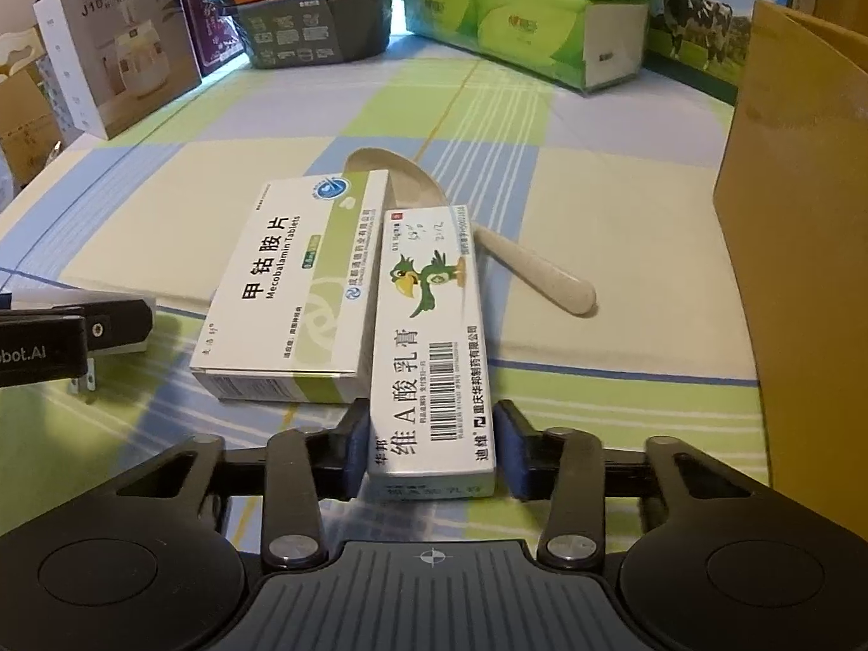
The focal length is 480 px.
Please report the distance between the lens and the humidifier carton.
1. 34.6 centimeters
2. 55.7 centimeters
1
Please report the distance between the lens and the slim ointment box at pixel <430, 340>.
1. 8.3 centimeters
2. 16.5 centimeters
2
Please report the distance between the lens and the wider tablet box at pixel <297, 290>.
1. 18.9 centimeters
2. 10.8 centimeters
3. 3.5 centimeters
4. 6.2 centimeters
1
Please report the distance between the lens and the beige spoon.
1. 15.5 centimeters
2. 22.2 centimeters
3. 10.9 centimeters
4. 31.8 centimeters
2
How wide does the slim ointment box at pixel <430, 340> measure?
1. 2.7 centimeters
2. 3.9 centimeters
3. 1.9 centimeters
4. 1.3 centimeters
2
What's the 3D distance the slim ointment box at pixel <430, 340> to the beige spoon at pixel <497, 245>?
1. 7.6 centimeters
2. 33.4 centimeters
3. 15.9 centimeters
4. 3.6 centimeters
1
